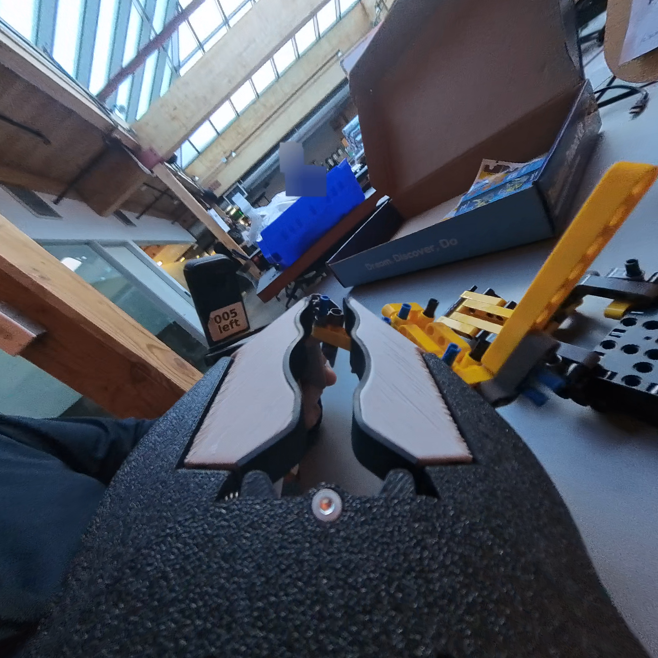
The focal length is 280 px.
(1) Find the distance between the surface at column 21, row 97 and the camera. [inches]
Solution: 107.9 in
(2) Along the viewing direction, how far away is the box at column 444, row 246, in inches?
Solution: 12.7 in
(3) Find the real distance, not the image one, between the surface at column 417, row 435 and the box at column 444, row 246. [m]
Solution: 0.303 m
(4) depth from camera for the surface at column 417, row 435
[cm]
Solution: 6.9 cm
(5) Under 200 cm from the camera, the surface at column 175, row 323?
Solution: nope
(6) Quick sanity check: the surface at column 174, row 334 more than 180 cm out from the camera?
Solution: yep
